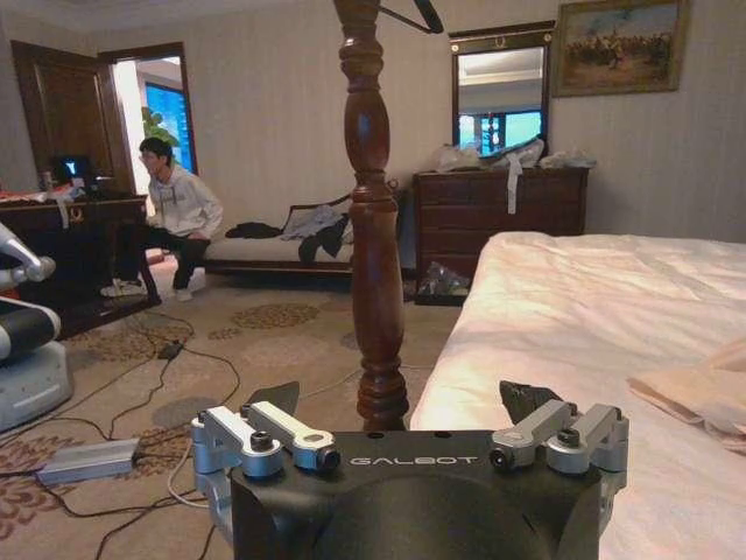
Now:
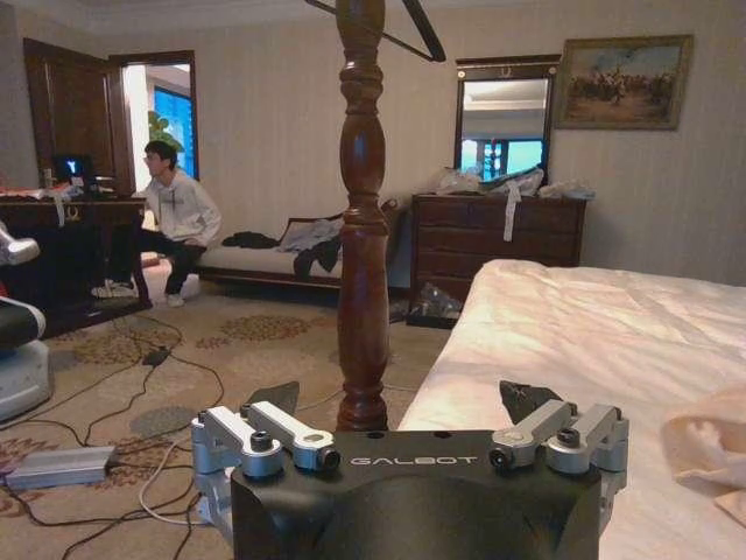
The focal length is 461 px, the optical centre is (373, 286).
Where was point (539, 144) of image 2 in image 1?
[537, 114]
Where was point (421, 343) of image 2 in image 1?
[430, 322]
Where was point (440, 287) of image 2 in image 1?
[445, 265]
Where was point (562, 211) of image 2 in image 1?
[564, 181]
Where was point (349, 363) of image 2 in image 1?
[365, 341]
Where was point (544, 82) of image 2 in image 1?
[540, 50]
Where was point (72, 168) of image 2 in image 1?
[72, 169]
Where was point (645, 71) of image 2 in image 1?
[642, 32]
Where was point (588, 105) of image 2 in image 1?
[585, 71]
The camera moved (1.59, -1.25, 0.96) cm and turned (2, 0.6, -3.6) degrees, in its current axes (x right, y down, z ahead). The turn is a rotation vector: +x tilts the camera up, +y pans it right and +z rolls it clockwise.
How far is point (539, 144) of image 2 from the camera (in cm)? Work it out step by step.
Same point in image 1: (537, 114)
Lens distortion: small
With the camera's turn undone = (537, 114) rotated by (-2, -0.6, 3.6) degrees = (539, 143)
Parallax in y = 143 - 144 = -1 px, too small to triangulate
Depth by eye: about 346.3 cm
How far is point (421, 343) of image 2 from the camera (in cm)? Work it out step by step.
Same point in image 1: (430, 322)
Lens distortion: small
With the camera's turn undone = (430, 322) rotated by (-2, -0.6, 3.6) degrees = (422, 342)
Parallax in x = 422 - 421 = 1 px, too small to triangulate
Depth by eye: about 284.7 cm
